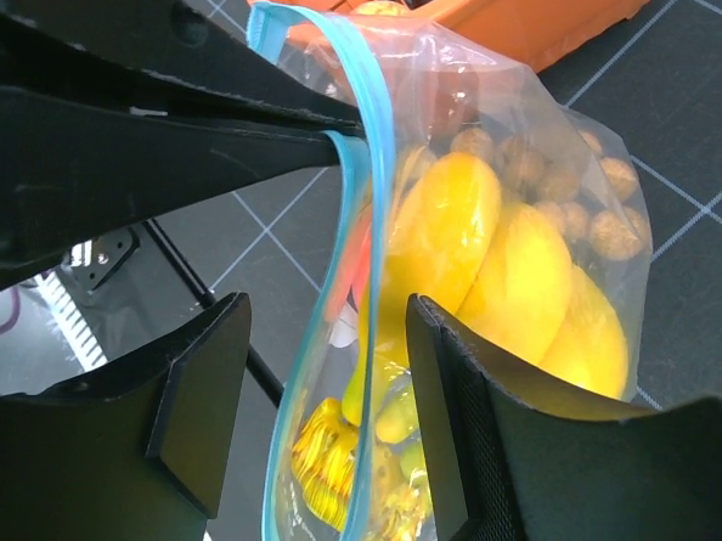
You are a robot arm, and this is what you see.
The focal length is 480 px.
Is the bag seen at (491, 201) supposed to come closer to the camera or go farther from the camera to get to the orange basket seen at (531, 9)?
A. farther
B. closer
A. farther
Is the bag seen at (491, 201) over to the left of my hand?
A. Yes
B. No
B. No
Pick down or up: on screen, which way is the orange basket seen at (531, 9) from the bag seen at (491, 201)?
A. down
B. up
B. up
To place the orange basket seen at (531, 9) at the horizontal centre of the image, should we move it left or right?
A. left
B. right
A. left
